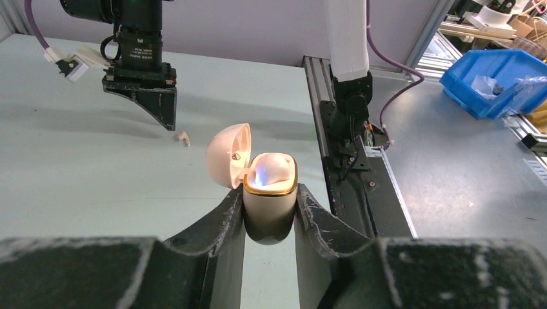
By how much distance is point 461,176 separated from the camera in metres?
0.543

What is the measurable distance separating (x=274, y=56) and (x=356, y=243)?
2.512 feet

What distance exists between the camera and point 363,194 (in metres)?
0.472

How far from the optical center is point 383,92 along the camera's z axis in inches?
28.12

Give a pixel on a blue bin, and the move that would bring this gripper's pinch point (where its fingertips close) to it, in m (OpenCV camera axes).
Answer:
[500,71], offset (0.649, -0.261, 0.642)

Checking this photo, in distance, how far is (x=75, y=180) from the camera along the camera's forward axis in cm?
41.2

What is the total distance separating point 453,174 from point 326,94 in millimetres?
318

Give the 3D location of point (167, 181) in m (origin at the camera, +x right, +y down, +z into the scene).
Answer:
(-0.170, 0.043, 0.435)

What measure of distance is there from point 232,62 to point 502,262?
0.734m

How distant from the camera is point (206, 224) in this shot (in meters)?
0.089

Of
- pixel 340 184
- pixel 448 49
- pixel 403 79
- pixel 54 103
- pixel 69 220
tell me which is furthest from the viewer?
pixel 448 49

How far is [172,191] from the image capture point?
0.424 metres

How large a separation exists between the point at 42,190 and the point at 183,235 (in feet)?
1.442

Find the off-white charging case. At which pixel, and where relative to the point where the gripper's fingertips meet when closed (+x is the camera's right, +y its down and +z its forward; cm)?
(269, 209), offset (-0.1, 0.3, -4.0)

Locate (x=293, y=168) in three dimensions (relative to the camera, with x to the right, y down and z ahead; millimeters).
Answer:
(8, 6, 120)

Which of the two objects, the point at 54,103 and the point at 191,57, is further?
the point at 191,57

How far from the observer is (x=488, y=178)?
549 millimetres

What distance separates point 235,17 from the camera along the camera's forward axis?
694 mm

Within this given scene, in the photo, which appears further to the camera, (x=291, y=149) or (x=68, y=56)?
(x=291, y=149)
